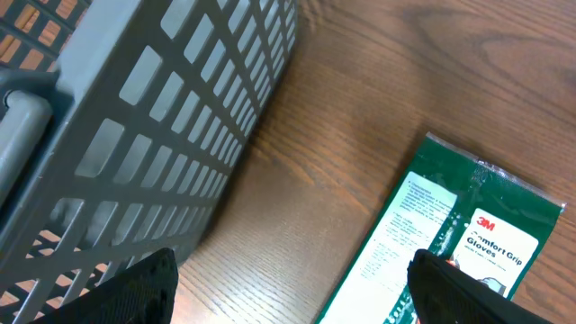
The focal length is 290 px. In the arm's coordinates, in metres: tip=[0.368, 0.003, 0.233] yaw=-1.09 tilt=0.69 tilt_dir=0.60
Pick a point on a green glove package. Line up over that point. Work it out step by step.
Green glove package: at (464, 211)
Where the gripper would land: (309, 241)
Offset right in the image: about 0.151 m
Offset up in the image: about 0.031 m
Image right, in the arm's axes = (cos(yaw), sin(yaw)) = (cos(-1.09), sin(-1.09)) = (0.462, -0.887)
Image up, in the arm's axes = (-sin(yaw), cos(yaw)) = (0.887, 0.462)
Move = offset right * image right + offset up * image up = 0.151 * (0.462, -0.887) + 0.031 * (0.887, 0.462) = (0.097, -0.120) m
Goal = tip + move = (0.368, 0.003) + (0.097, -0.120) = (0.465, -0.117) m
Length of the move = sqrt(0.097^2 + (-0.120)^2) = 0.154 m
Lined up before the move (within 0.02 m)? 0.154 >= 0.02, so no
